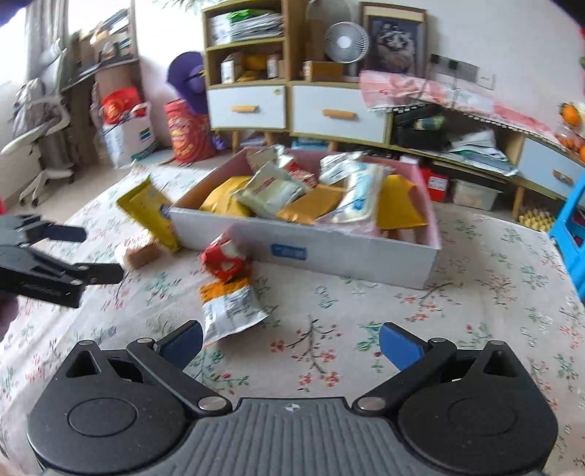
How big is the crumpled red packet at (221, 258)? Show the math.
Actual size ≈ 3.5 cm
Edge pixels: (210, 243), (236, 277)
Apparent size = sqrt((236 - 210)^2 + (277 - 243)^2) = 43 px
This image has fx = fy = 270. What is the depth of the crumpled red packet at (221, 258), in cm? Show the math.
Distance from the camera = focal length * actual size / apparent size = 270 * 3.5 / 43 = 22.0 cm
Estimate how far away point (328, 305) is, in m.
0.215
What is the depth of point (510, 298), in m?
0.211
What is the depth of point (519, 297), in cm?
21.0
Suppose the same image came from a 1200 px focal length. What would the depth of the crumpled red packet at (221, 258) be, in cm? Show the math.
Distance from the camera = focal length * actual size / apparent size = 1200 * 3.5 / 43 = 97.7 cm
